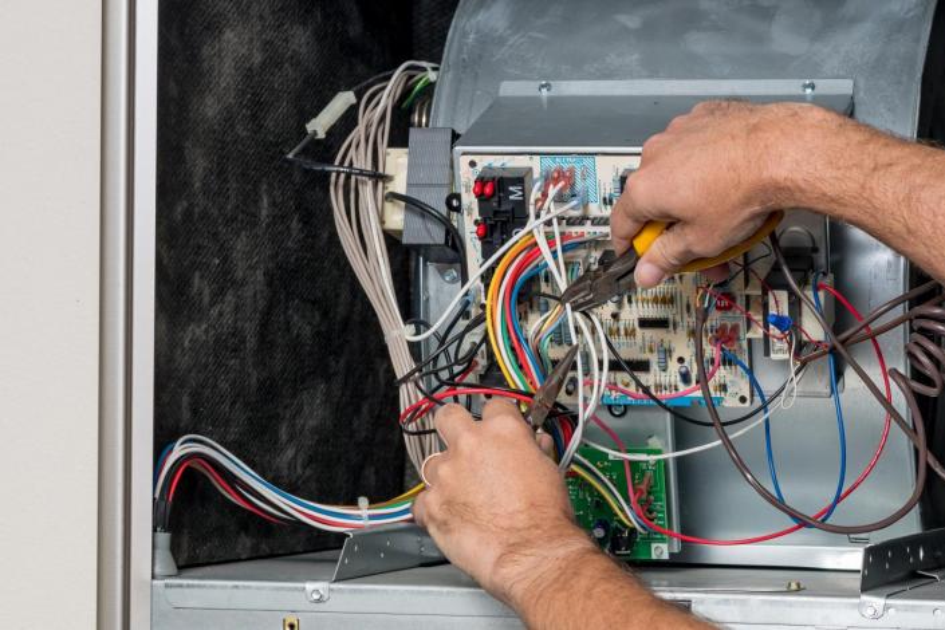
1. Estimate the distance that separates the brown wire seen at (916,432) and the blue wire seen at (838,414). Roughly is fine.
A straight line from the brown wire seen at (916,432) to the blue wire seen at (838,414) would be 9 cm long.
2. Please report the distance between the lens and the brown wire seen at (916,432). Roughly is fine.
By my estimate, the brown wire seen at (916,432) is 115 cm from the camera.
